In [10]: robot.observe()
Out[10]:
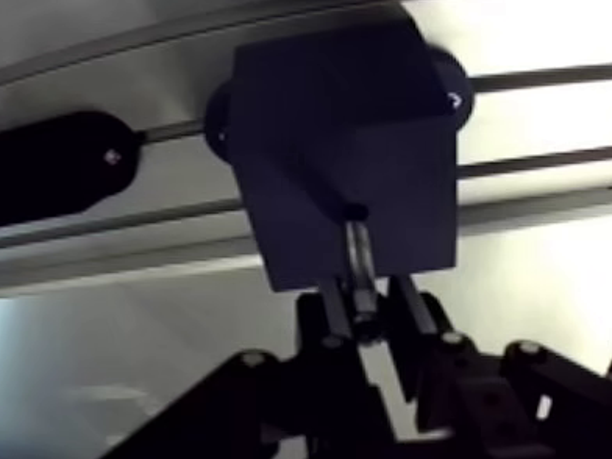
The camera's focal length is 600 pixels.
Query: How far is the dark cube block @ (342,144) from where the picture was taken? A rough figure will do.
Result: ~190 mm
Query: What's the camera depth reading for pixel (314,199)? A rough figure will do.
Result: ~206 mm
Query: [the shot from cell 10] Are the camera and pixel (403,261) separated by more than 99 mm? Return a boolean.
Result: True
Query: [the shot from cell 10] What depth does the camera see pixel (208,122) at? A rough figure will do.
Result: ~259 mm
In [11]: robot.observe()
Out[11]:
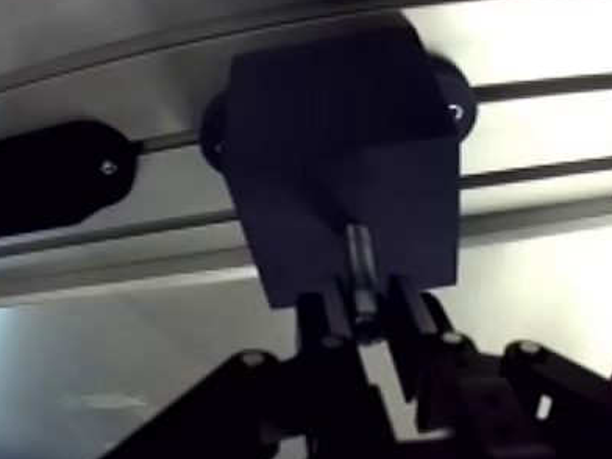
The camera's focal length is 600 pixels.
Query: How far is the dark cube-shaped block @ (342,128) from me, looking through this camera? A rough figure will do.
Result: ~187 mm
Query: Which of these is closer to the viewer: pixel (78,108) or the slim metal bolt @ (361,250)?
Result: The slim metal bolt @ (361,250)
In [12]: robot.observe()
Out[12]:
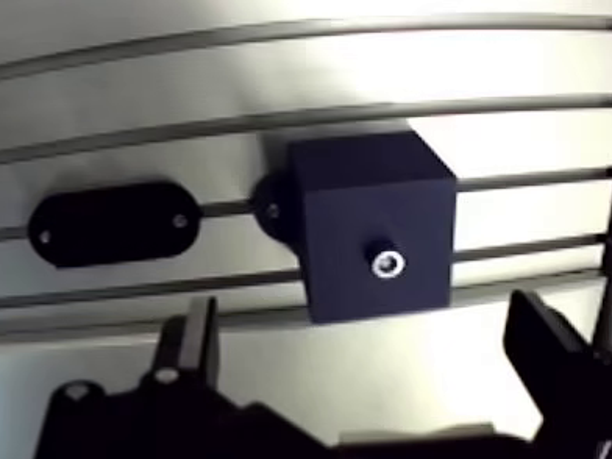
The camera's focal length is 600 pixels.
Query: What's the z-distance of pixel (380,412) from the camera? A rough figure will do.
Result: ~424 mm
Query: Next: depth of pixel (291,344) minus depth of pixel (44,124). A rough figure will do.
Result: ~77 mm
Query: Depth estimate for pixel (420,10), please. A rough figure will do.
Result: ~307 mm
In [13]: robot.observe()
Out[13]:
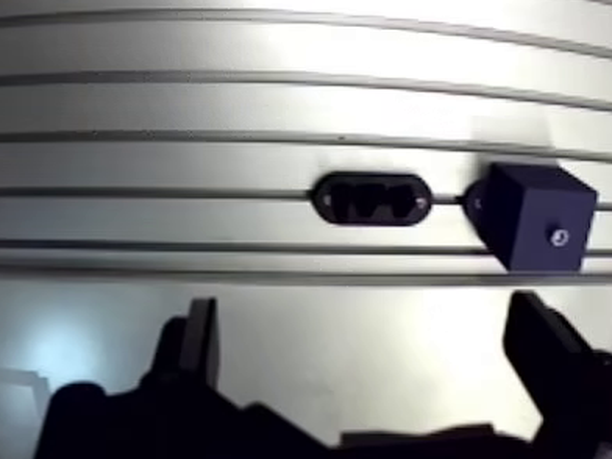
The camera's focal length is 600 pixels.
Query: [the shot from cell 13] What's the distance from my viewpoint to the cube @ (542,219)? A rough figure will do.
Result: ~466 mm
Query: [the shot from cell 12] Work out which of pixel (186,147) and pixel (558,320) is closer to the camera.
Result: Pixel (558,320)
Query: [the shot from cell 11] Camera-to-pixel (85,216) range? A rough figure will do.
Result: ~264 mm
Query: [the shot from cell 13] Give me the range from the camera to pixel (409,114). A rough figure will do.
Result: ~493 mm
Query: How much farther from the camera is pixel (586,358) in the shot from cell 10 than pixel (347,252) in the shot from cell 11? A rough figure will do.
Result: 196 mm
